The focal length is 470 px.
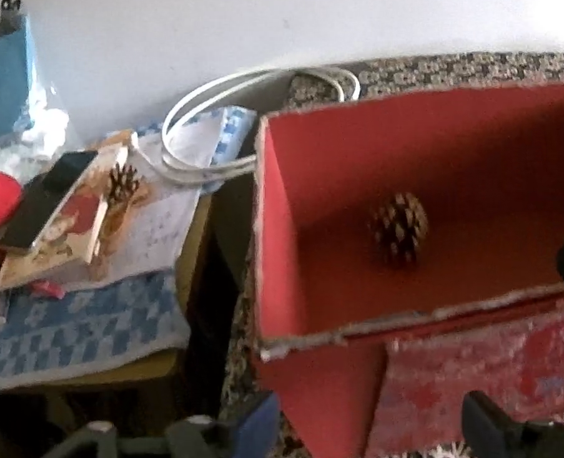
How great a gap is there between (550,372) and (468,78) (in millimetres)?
467

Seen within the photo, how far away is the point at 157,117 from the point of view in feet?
2.39

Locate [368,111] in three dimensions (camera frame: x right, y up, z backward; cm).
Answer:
(5.5, 7.9, -29.9)

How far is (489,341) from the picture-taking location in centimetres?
15.8

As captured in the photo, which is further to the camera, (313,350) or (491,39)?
(491,39)

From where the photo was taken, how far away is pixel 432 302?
30.7 cm

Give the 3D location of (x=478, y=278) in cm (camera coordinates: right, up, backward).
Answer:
(14.1, -3.5, -31.2)

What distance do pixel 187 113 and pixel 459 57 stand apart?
0.40m

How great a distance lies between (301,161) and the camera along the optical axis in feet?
1.07

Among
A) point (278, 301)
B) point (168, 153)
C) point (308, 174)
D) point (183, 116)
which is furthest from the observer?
point (183, 116)

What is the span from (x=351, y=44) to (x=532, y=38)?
270mm

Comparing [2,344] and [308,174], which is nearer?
[308,174]

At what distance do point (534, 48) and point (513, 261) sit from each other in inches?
17.87

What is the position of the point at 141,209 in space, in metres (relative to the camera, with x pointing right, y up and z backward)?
(-0.156, 0.024, -0.498)

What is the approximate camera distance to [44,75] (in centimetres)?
67.3

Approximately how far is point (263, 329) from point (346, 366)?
0.04 metres

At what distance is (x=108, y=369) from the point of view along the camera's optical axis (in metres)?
0.36

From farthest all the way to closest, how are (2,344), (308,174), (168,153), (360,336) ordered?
(168,153) → (2,344) → (308,174) → (360,336)

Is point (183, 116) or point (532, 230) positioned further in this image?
point (183, 116)

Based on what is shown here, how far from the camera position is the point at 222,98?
0.67 m

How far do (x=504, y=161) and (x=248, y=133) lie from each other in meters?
0.36

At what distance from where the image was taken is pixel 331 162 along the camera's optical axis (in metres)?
0.33

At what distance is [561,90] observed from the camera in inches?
11.07
